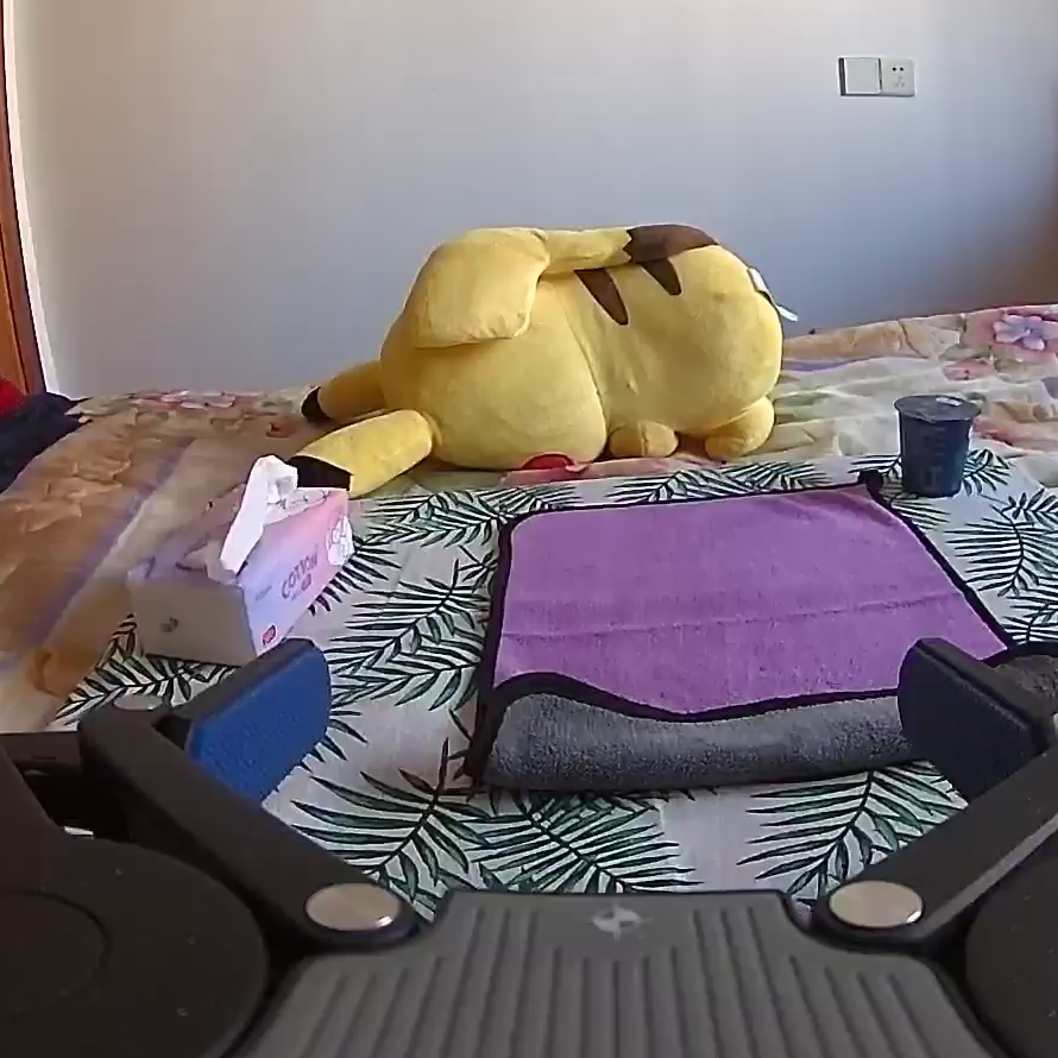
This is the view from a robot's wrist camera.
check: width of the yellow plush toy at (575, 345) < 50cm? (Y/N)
Y
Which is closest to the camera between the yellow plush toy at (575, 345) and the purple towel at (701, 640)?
I'd say the purple towel.
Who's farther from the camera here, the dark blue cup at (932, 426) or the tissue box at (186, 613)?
The more distant is the dark blue cup.
